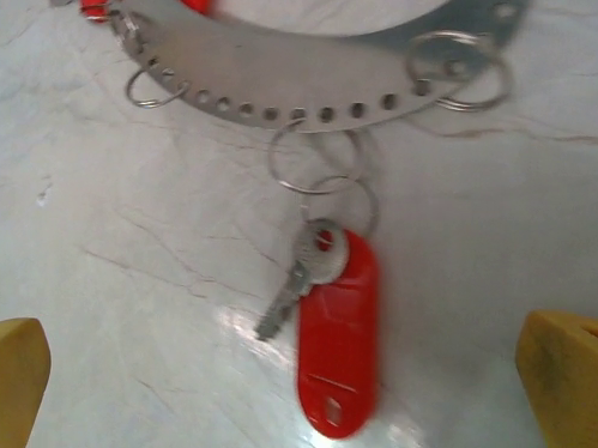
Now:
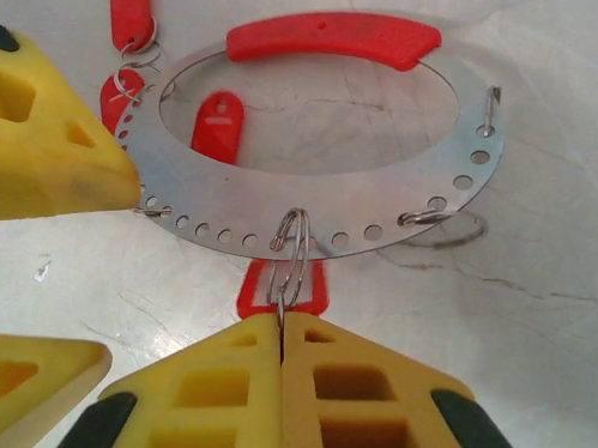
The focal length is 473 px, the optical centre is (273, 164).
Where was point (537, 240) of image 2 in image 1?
out of view
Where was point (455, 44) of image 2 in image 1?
out of view
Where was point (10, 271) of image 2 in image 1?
[15, 199]
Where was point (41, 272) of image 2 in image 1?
[43, 196]
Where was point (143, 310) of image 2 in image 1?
[141, 226]
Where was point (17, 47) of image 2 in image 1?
moved
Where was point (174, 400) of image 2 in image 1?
on the gripper
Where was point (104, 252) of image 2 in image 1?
[101, 166]
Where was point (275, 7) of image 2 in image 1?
out of view
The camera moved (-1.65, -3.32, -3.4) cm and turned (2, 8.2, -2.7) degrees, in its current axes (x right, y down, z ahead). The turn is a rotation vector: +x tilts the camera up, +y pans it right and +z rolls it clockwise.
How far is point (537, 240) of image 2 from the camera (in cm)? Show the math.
In image 1: out of view, so can't triangulate
Depth by eye ≈ 13.5 cm
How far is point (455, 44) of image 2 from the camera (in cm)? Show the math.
In image 1: out of view, so can't triangulate
Depth by eye ≈ 15.5 cm
